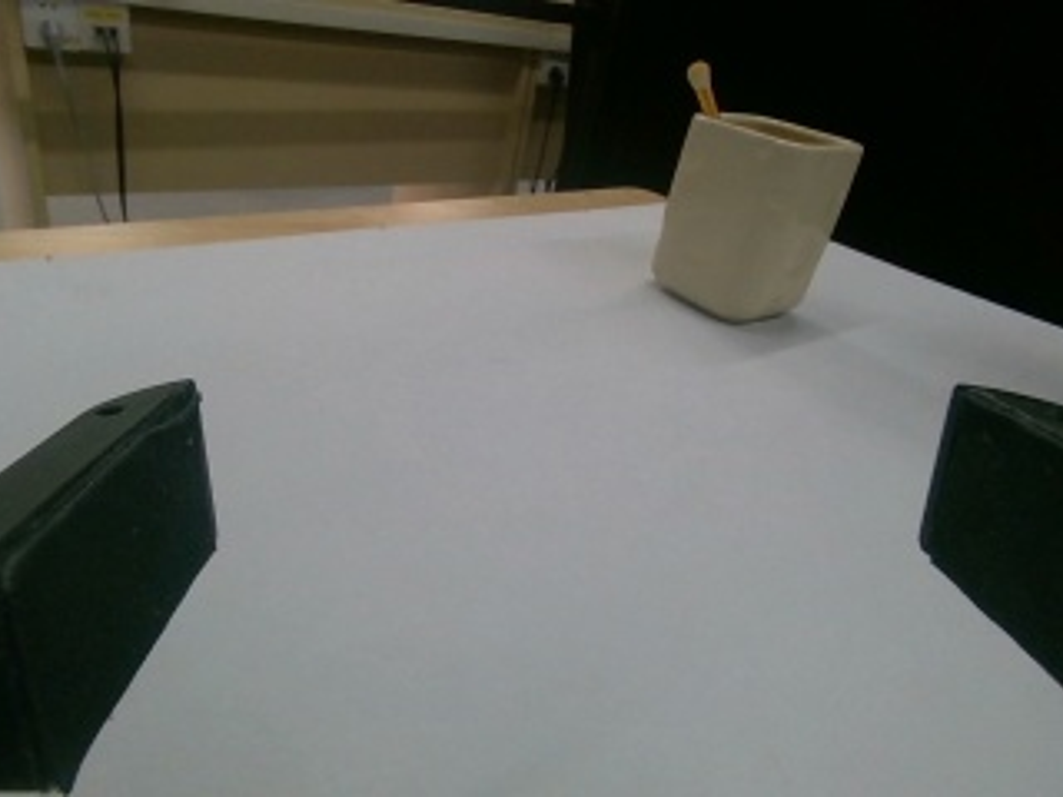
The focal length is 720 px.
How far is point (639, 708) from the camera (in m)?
0.196
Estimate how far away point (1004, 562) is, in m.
0.086
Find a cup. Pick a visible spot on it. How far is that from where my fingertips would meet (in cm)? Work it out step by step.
Where the fingertips would meet: at (556, 411), depth ≈ 11.2 cm
Cup: at (762, 177), depth ≈ 39.6 cm
Forward = object depth - fingertip depth = 39.6 - 11.2 = 28.4 cm
Right of the fingertips ≈ 13.9 cm
Down from the fingertips ≈ -12.4 cm
Distance = sqrt(forward^2 + right^2 + down^2) = sqrt(28.4^2 + 13.9^2 + (-12.4)^2) = 34.0 cm
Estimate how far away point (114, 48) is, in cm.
133.3
